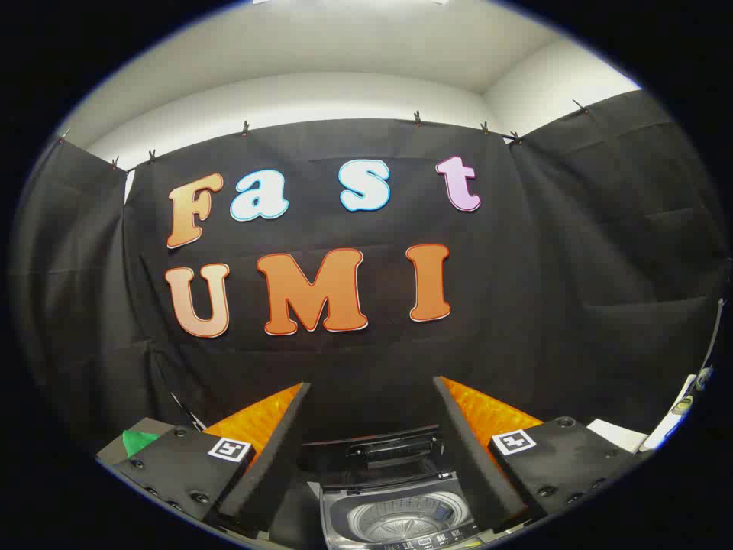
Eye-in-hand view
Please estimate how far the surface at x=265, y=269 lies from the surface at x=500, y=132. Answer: The segment joining the surface at x=265, y=269 and the surface at x=500, y=132 has a length of 1.674 m.
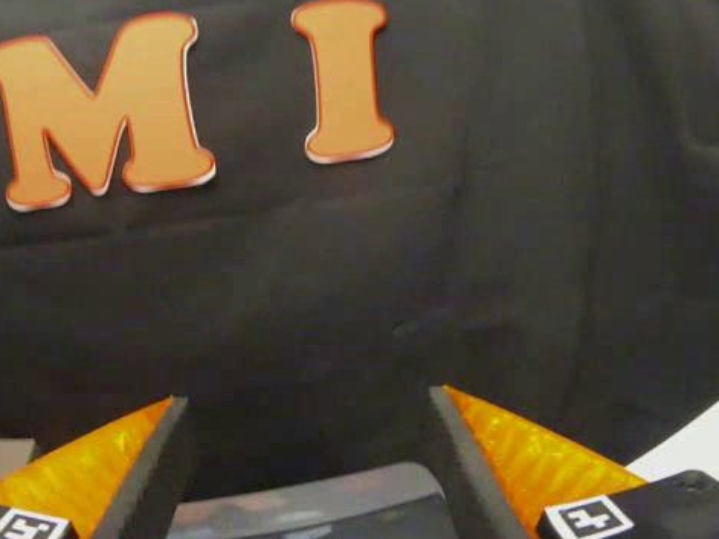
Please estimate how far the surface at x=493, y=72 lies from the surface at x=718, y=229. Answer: The segment joining the surface at x=493, y=72 and the surface at x=718, y=229 has a length of 0.694 m.
